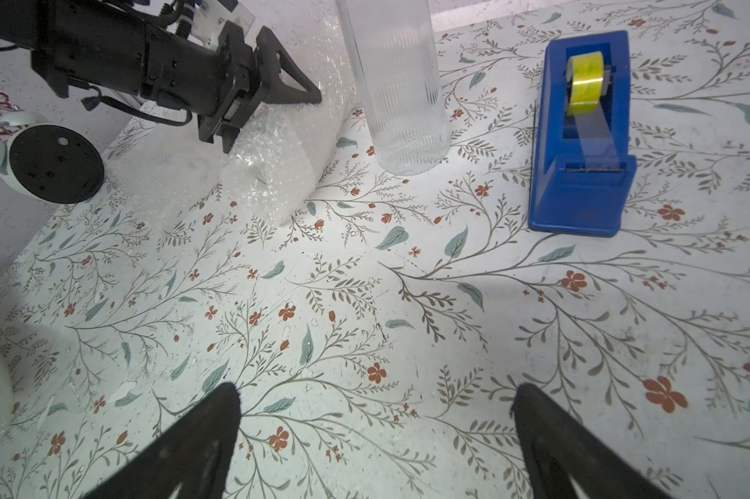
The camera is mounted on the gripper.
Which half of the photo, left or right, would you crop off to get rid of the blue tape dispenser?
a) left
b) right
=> b
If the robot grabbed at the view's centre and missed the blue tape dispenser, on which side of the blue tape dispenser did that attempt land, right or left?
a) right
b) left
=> b
